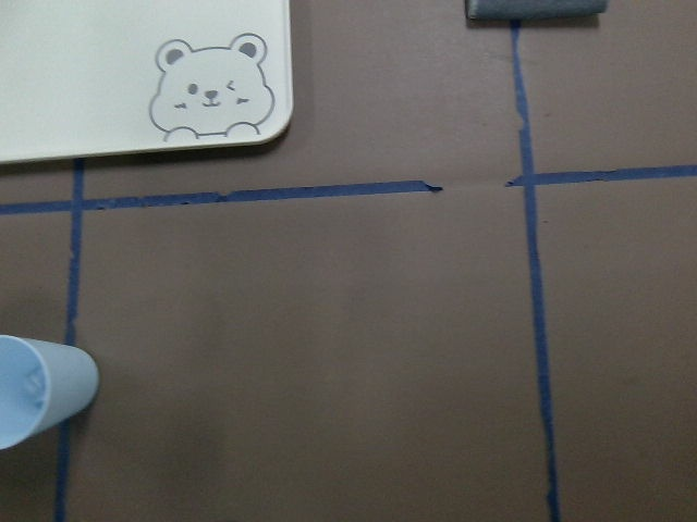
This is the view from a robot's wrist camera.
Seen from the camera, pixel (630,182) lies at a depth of 42.5 cm.
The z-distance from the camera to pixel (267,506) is 40.0 cm.
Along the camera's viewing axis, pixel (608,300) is 41.2 cm out.
